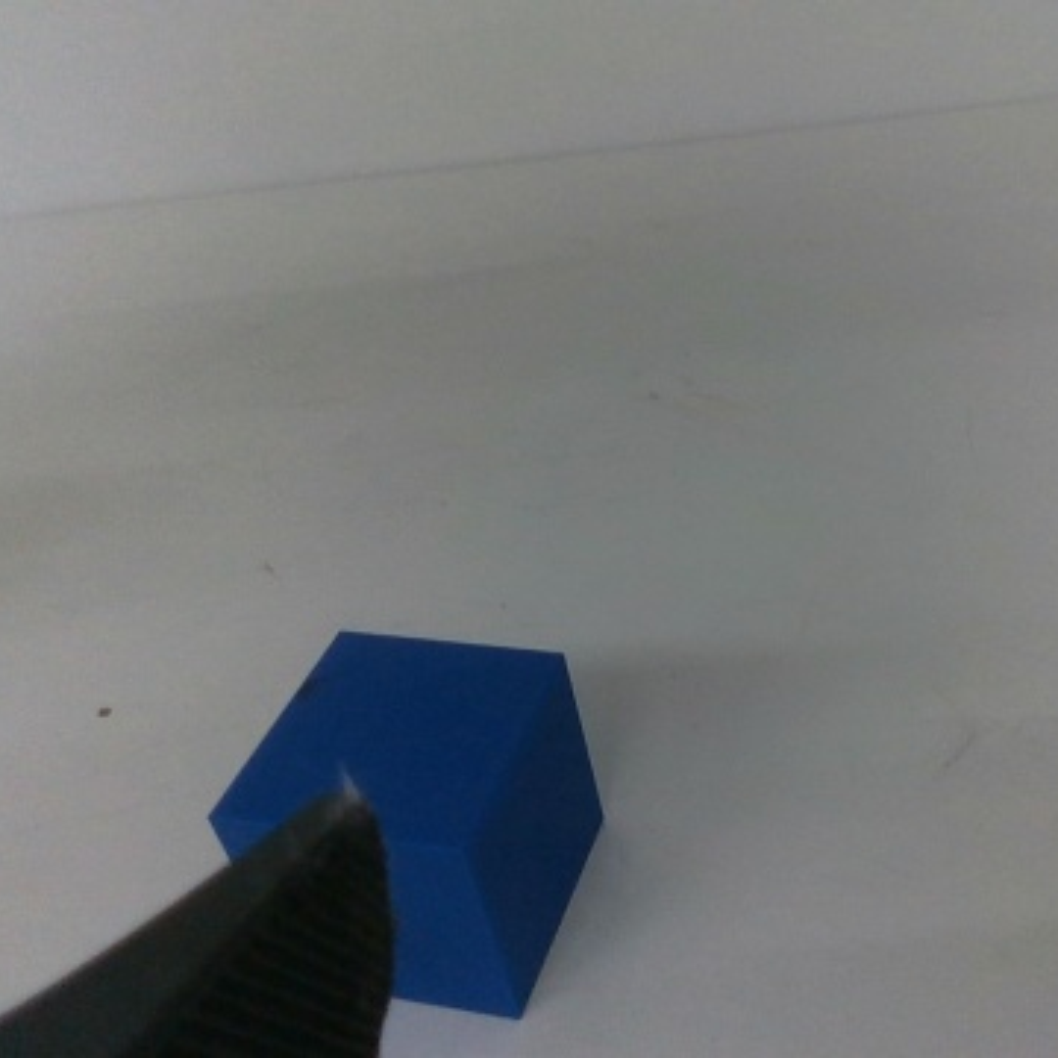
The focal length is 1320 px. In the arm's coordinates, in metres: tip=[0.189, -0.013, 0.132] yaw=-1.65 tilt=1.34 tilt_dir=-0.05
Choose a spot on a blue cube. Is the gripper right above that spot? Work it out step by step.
Blue cube: pixel (415, 809)
Where the gripper would land: below the picture
Offset right in the picture: about -0.066 m
Offset up in the picture: about 0.082 m
Picture right, in the arm's axes = (cos(yaw), sin(yaw)) = (cos(-1.65), sin(-1.65)) = (-0.079, -0.997)
Picture up, in the arm's axes = (-sin(yaw), cos(yaw)) = (0.997, -0.079)
Move = offset right * picture right + offset up * picture up = -0.066 * (-0.079, -0.997) + 0.082 * (0.997, -0.079) = (0.087, 0.059) m
Target = tip + move = (0.189, -0.013) + (0.087, 0.059) = (0.276, 0.046) m
Length of the move = sqrt(0.087^2 + 0.059^2) = 0.105 m
Lined up (within 0.02 m)? 0.105 >= 0.02, so no
